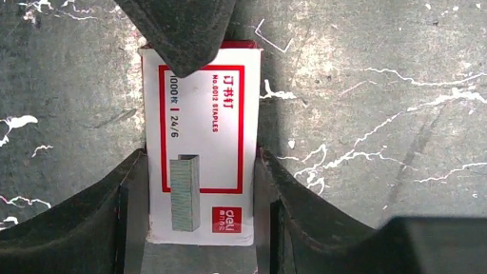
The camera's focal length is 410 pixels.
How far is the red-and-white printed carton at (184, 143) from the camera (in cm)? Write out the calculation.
True size: about 3.6 cm
Endpoints: (146, 143), (255, 143)
Size in the image = 255 - 146 = 109 px
Depth = focal length * true size / size in the image = 410 * 3.6 / 109 = 13.5 cm
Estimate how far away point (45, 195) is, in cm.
15.9
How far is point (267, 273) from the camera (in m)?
0.092
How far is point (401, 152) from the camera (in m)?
0.151
